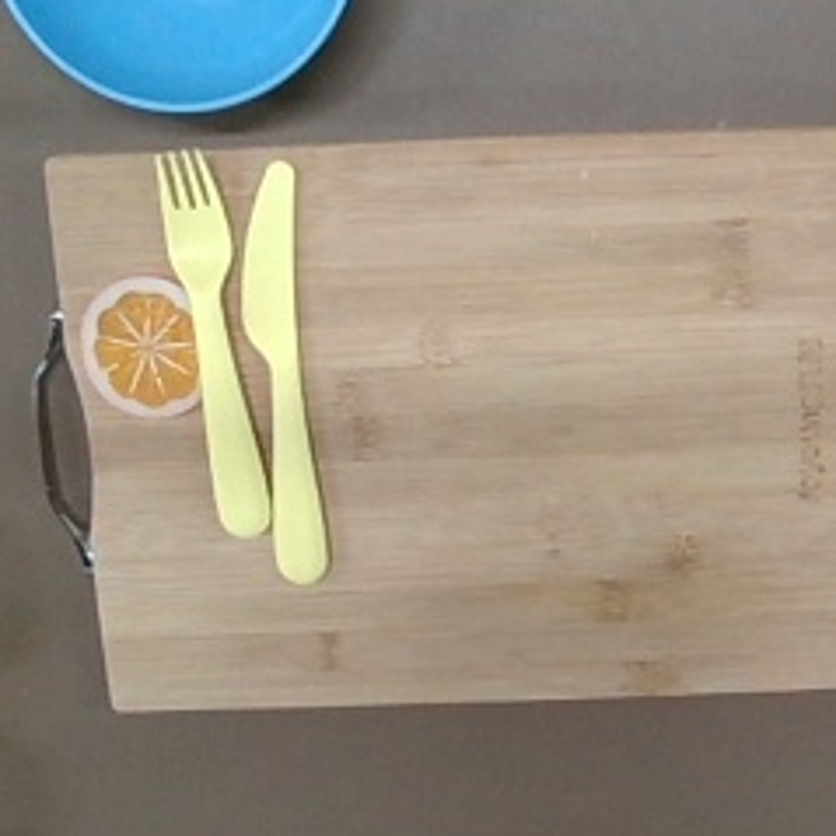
Give your best guess for how wide the orange at (141, 348) is.
[A] 1 cm
[B] 2 cm
[C] 5 cm
[D] 8 cm
[C]
camera to the cutting board at (592, 348) distance pls
[A] 55 cm
[B] 24 cm
[C] 16 cm
[D] 36 cm
[A]
depth of the orange at (141, 348)
[A] 113 cm
[B] 26 cm
[C] 54 cm
[C]
